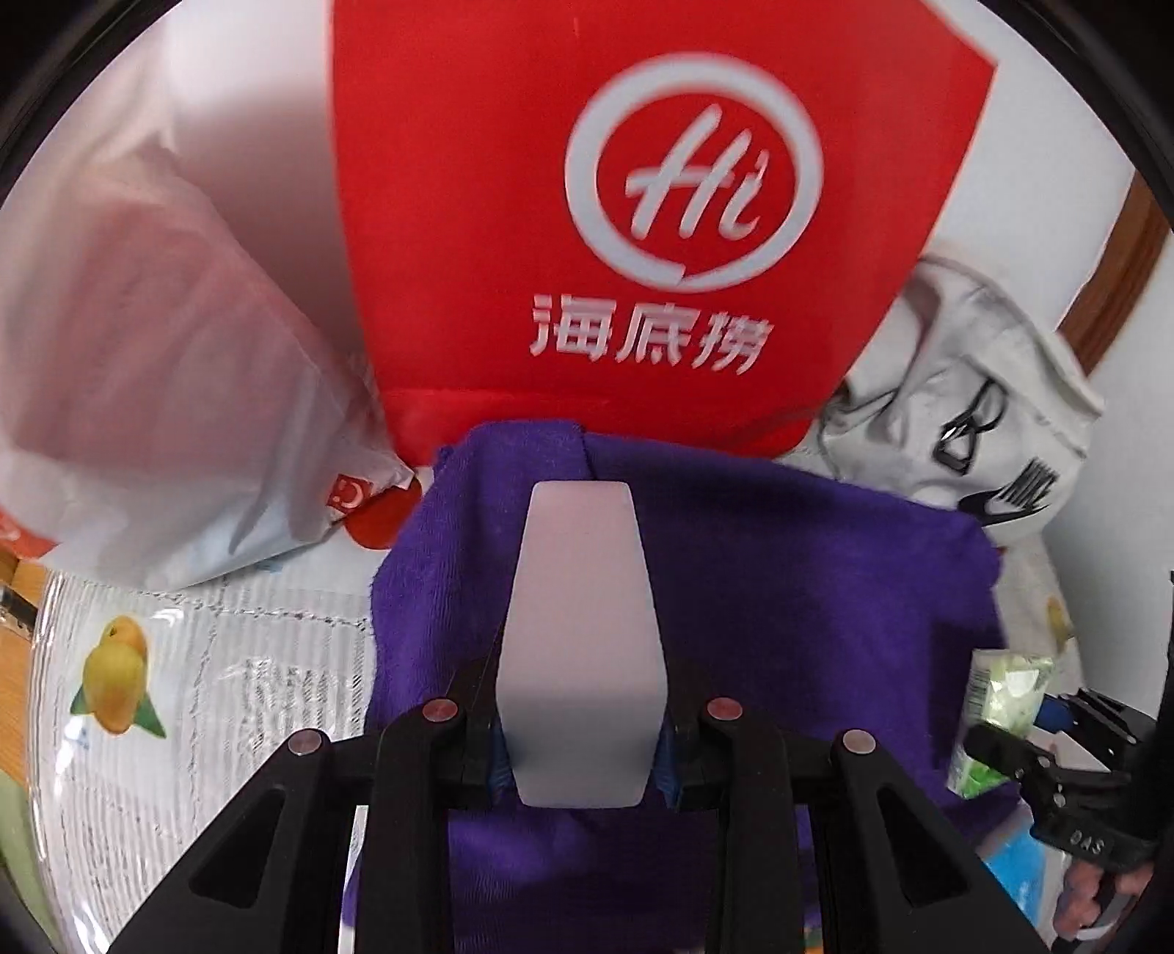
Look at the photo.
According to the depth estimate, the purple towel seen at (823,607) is 212 mm from the camera.
